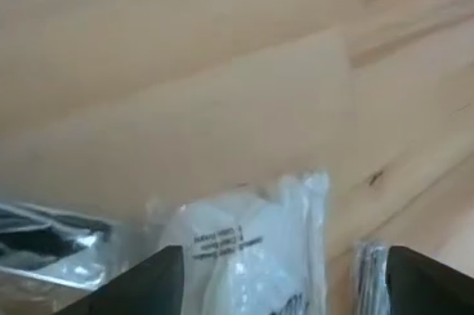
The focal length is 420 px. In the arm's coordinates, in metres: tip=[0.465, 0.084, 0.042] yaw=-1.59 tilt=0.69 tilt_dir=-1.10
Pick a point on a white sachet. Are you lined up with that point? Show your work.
White sachet: at (253, 289)
Where the gripper would land, going straight down: (249, 251)
Error right in the picture ≈ 0.000 m
Error up in the picture ≈ -0.011 m
Picture right, in the arm's axes = (cos(yaw), sin(yaw)) = (cos(-1.59), sin(-1.59)) = (-0.019, -1.000)
Picture up, in the arm's axes = (-sin(yaw), cos(yaw)) = (1.000, -0.019)
Move = error right · picture right + error up · picture up = 0.000 · (-0.019, -1.000) + (-0.011) · (1.000, -0.019) = (-0.011, 0.000) m
New position = tip + move = (0.465, 0.084) + (-0.011, 0.000) = (0.454, 0.084) m
Length of the move = √((-0.011)² + 0.000²) = 0.011 m
Lined up (within 0.02 m)? 0.011 < 0.02, so yes
